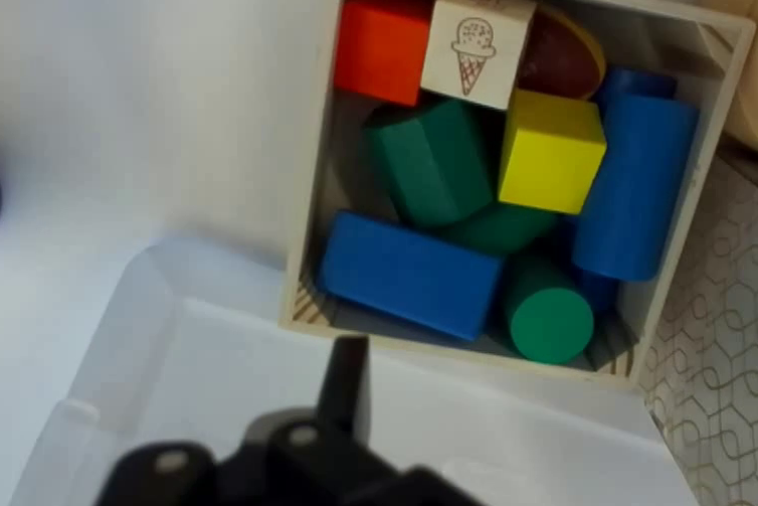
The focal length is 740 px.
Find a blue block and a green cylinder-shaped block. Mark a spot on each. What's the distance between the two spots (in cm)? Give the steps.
Blue block: pixel (397, 271), depth ≈ 25.2 cm
Green cylinder-shaped block: pixel (545, 306), depth ≈ 25.6 cm
Offset across the image ≈ 5.3 cm
Depth offset = 25.6 - 25.2 = 0.4 cm
Straight-line distance = sqrt(offset across the image^2 + depth offset^2) = sqrt(5.3^2 + 0.4^2) = 5.3 cm
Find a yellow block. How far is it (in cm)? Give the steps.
Pixel: (554, 140)
Edge pixels: (543, 208), (562, 97)
Size in the image = sqrt((562 - 543)^2 + (208 - 97)^2) = 113 px
Physical size ≈ 3.9 cm
Distance from the camera = focal length * physical size / size in the image = 740 * 3.9 / 113 = 25.5 cm
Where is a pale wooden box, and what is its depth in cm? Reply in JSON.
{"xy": [684, 39], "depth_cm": 24.3}
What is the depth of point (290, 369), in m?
0.306
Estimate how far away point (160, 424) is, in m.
0.281
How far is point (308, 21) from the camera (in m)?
0.277
